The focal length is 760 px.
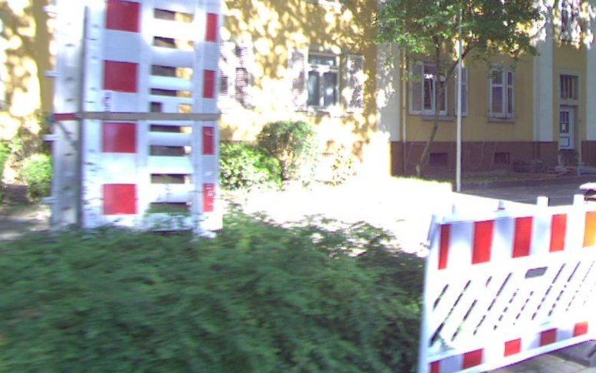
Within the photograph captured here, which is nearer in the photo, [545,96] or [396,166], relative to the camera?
[396,166]

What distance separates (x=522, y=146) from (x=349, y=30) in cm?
837

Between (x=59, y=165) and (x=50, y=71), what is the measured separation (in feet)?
2.11

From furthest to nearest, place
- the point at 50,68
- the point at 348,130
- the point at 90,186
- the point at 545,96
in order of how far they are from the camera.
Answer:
1. the point at 545,96
2. the point at 348,130
3. the point at 50,68
4. the point at 90,186

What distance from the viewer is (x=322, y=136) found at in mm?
20731

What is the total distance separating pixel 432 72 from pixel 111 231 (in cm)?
1963

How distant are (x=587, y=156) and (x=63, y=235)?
86.0 feet

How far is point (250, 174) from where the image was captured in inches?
620

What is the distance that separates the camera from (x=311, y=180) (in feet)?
62.9

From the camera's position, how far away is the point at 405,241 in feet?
34.6

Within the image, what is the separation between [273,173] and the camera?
64.9 ft

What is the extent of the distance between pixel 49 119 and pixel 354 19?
16533 mm

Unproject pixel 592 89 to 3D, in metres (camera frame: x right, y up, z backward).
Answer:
(11.29, 3.53, -27.99)

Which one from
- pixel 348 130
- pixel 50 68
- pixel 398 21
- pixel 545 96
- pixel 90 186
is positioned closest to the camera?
pixel 90 186

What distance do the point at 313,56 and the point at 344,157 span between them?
3794 millimetres

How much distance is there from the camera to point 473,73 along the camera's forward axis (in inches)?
954

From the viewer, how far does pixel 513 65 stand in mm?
25406

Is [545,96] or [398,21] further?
[545,96]

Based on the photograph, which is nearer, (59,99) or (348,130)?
(59,99)

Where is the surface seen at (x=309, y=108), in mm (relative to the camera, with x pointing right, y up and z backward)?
(352, 2046, -20371)

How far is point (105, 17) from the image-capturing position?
5.09 meters

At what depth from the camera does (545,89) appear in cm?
2624

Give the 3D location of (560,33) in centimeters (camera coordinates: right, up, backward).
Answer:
(959, 536, -2669)
